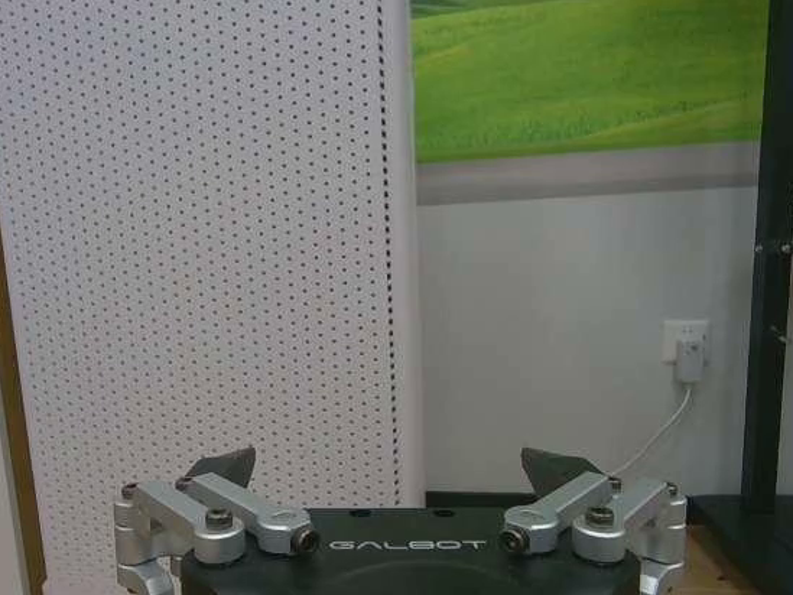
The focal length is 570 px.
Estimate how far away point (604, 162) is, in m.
1.097
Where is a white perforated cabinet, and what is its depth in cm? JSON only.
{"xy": [185, 263], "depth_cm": 71.4}
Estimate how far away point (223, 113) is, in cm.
67.8
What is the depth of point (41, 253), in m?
0.743
